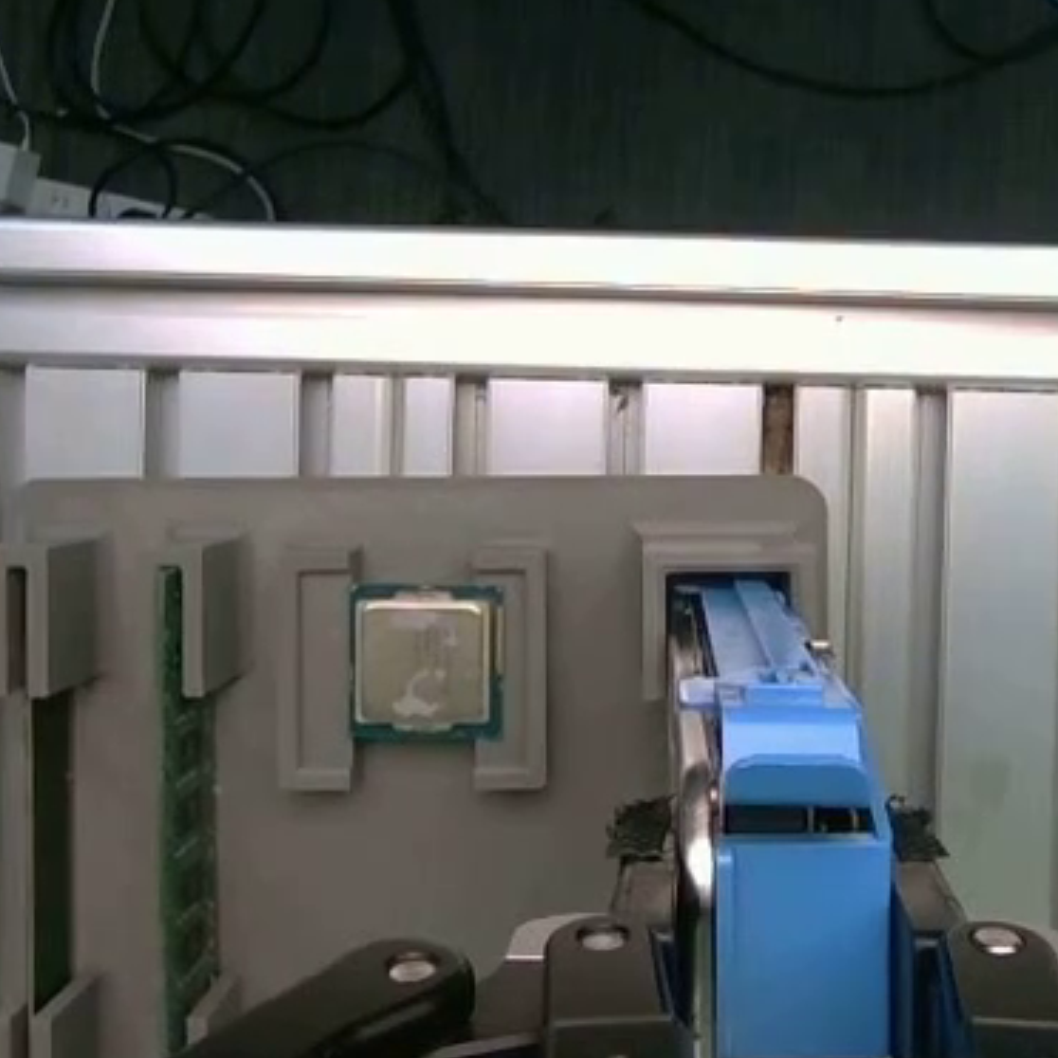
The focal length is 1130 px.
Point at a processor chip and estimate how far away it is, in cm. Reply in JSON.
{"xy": [422, 666], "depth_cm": 27.0}
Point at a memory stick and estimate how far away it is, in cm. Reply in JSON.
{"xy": [186, 803], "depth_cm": 26.5}
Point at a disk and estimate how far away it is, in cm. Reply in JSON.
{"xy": [792, 920], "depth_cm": 12.8}
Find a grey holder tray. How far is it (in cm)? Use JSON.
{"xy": [118, 521], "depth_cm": 28.0}
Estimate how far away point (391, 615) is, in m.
0.27
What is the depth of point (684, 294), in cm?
29.2
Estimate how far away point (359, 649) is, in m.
0.27
